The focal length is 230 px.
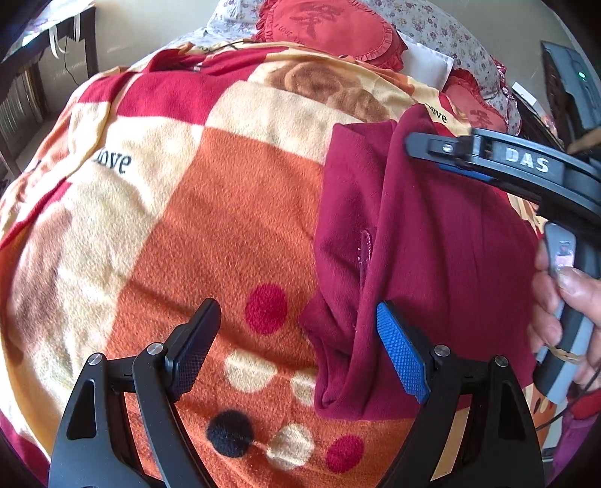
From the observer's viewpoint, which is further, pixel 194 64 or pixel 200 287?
pixel 194 64

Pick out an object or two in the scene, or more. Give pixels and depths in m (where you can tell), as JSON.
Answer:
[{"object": "patterned blanket", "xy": [188, 210], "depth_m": 0.146}, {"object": "maroon garment", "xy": [432, 263]}]

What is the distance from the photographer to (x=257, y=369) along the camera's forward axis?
0.122 metres

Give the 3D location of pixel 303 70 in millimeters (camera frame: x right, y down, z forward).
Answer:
(8, -217, 225)

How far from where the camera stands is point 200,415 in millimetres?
97

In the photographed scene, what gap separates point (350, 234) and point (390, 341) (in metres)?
0.072

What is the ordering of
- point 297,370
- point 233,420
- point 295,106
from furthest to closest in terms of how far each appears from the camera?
point 295,106 > point 297,370 > point 233,420

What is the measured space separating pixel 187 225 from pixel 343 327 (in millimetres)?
118

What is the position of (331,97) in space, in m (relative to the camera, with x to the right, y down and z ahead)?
(0.041, -0.178, 0.235)

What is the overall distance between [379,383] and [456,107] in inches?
22.72

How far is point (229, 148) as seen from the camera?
0.530 ft

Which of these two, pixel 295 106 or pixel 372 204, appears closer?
pixel 372 204

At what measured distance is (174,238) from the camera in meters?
0.136

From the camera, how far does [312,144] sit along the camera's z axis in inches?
6.71

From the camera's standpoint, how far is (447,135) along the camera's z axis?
0.319 m

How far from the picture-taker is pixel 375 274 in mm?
120

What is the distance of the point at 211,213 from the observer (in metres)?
0.151

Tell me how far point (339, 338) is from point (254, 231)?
89mm
